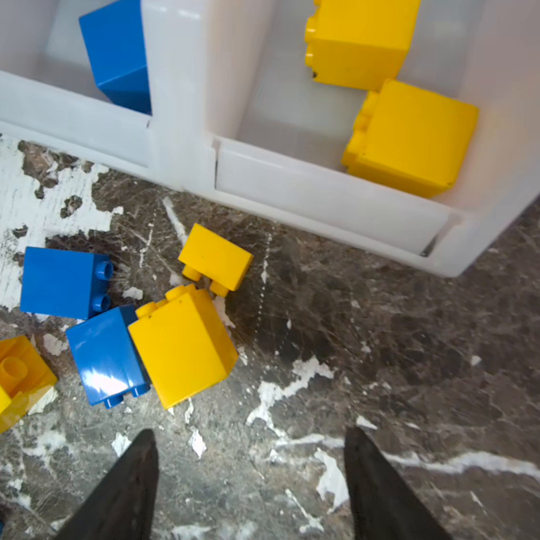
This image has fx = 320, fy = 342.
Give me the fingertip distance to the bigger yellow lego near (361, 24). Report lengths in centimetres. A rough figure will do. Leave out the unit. 15
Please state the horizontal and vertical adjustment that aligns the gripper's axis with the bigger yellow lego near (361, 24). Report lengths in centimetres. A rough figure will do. right by 5 and up by 11
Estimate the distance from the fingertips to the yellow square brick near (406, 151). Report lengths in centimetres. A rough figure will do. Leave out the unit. 12
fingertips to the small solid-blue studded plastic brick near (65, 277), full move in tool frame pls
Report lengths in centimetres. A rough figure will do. left by 9, up by 1 and forward by 8
